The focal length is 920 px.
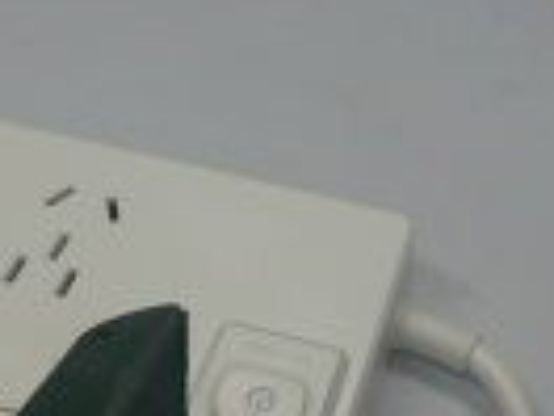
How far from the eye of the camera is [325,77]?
28.9 centimetres

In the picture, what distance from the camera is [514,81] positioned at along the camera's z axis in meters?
0.28

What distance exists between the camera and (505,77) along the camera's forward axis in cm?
28.6

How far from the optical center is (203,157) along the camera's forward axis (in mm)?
267

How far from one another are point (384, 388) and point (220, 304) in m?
0.04

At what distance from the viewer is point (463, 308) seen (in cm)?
22.7

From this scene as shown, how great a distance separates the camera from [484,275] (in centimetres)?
23.4

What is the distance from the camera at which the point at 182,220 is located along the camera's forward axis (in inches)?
8.60

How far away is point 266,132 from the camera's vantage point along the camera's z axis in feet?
0.90

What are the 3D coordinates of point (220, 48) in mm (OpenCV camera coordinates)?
(-17, -50, 301)

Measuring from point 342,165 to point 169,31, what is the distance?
0.08m

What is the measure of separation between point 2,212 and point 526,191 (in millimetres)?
138

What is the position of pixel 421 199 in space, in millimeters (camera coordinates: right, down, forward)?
(40, -2, 253)

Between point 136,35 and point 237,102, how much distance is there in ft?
0.15

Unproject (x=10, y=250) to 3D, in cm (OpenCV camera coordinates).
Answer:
(-6.0, 1.0, 21.4)

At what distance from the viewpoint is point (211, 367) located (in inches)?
7.44

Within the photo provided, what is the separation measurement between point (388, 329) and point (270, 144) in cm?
8.7
